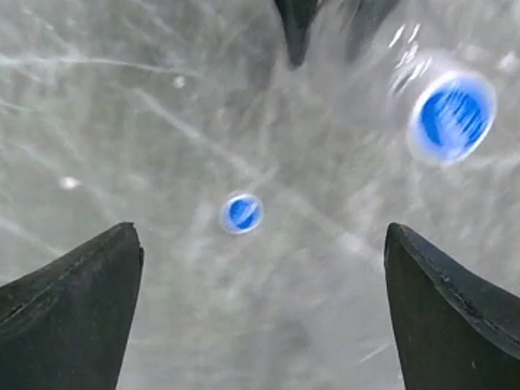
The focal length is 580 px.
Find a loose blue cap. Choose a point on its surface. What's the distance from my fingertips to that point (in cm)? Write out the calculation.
Where the fingertips would meet: pixel (259, 238), depth ≈ 14.9 cm
Loose blue cap: pixel (242, 213), depth ≈ 44.3 cm
Ahead = object depth − fingertip depth = 44.3 − 14.9 = 29.4 cm
Right of the fingertips ≈ -2.4 cm
Down from the fingertips ≈ 1.7 cm
Distance = √(ahead² + right² + down²) = √(29.4² + (-2.4)² + 1.7²) = 29.5 cm
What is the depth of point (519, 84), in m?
0.522
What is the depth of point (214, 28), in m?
0.428
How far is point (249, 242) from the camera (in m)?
0.457
